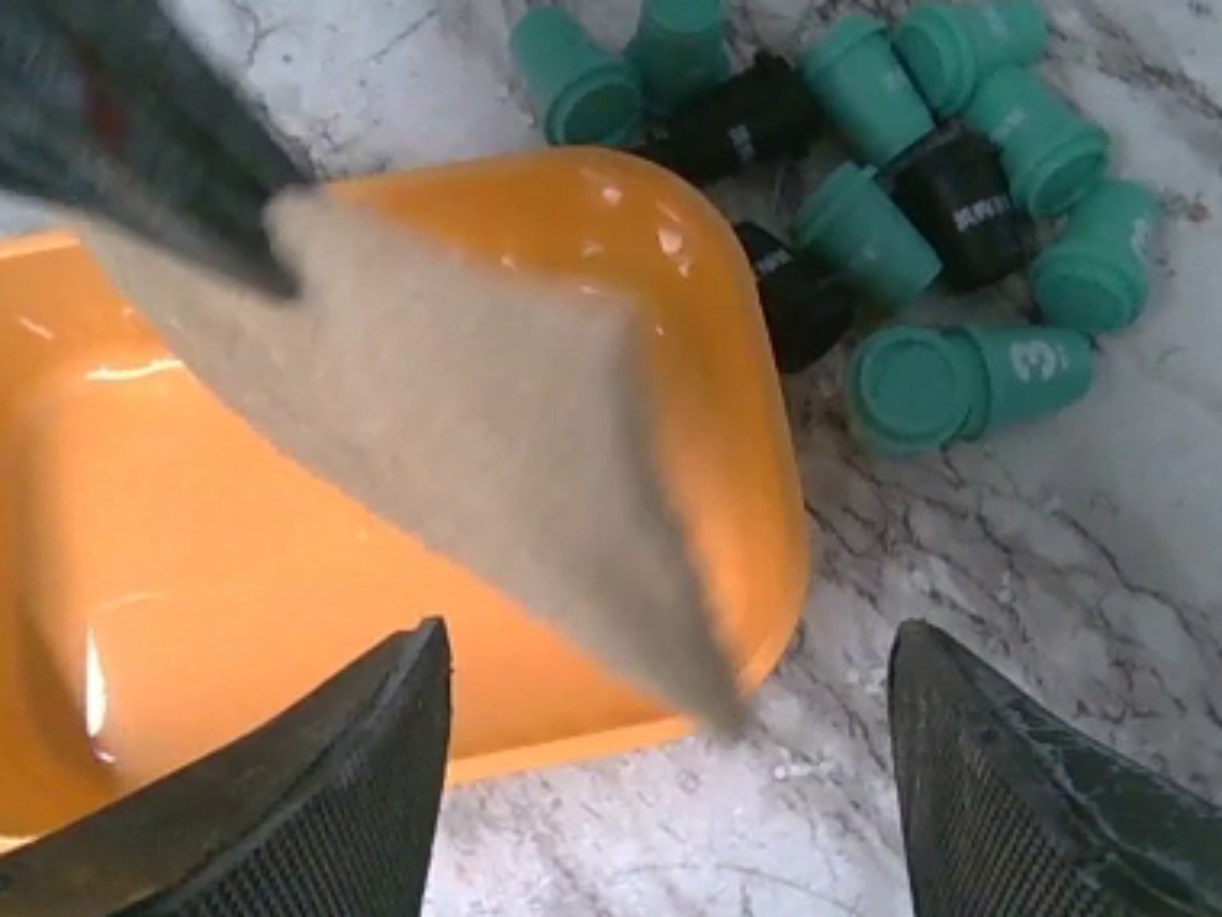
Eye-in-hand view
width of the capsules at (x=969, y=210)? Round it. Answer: Approximately 3 centimeters.
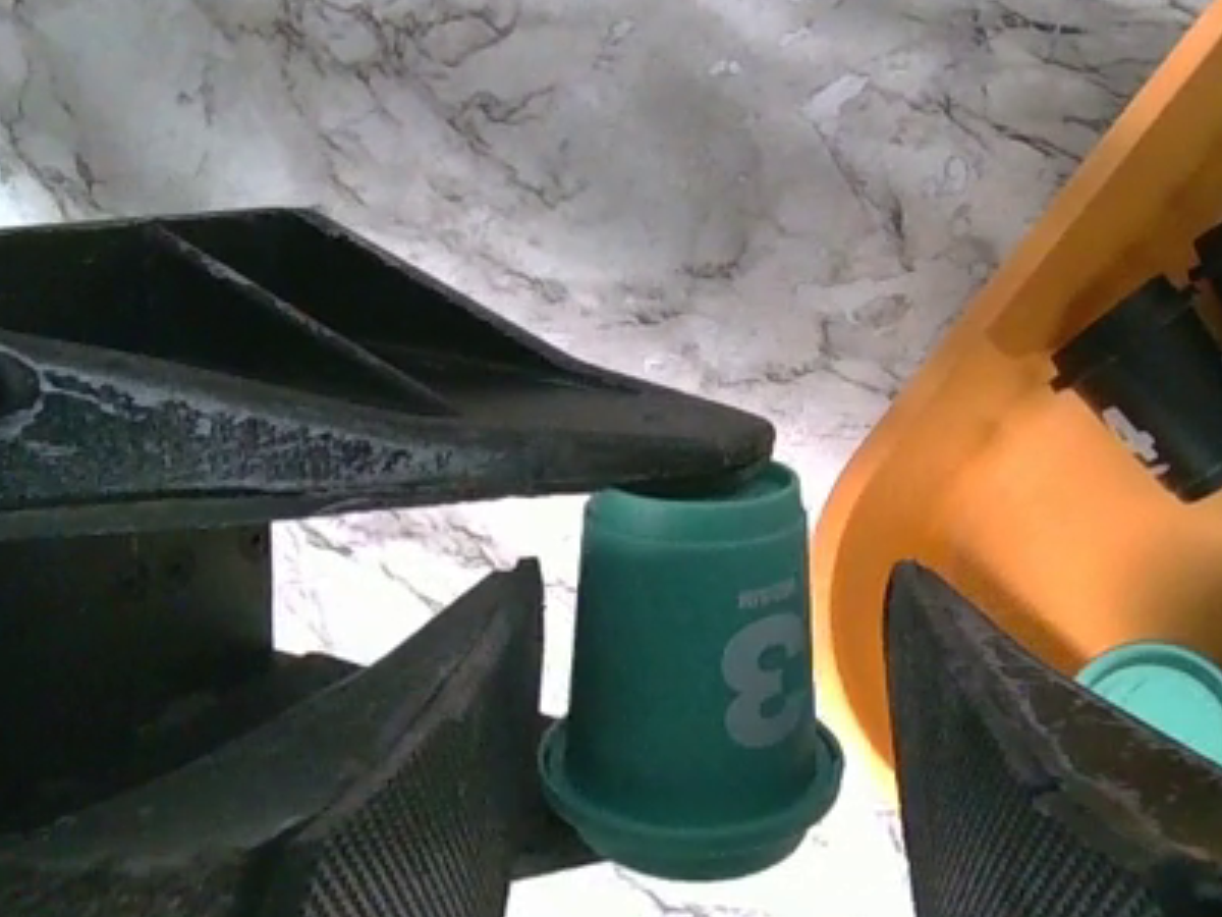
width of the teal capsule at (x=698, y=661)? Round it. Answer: Approximately 3 centimeters.
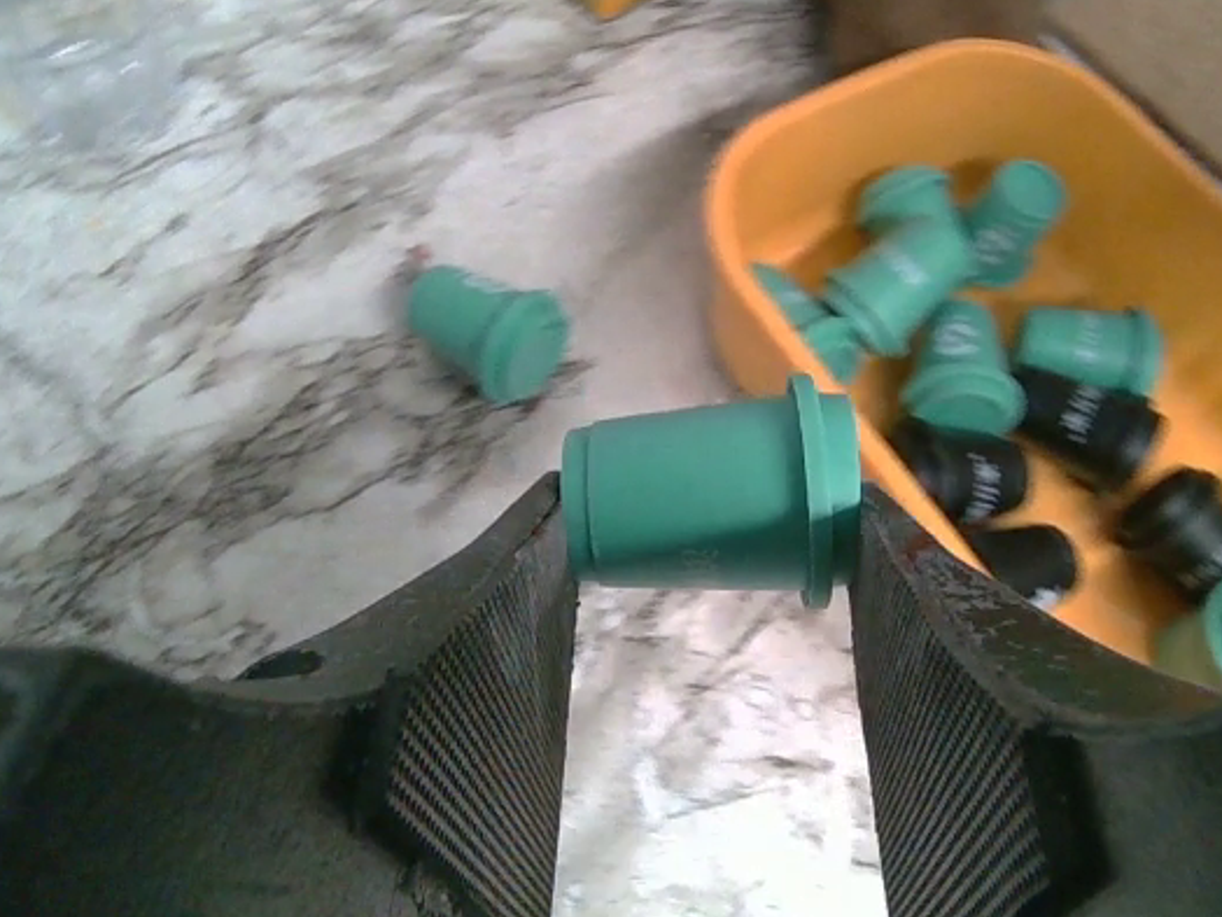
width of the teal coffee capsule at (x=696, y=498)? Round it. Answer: Approximately 3 centimeters.
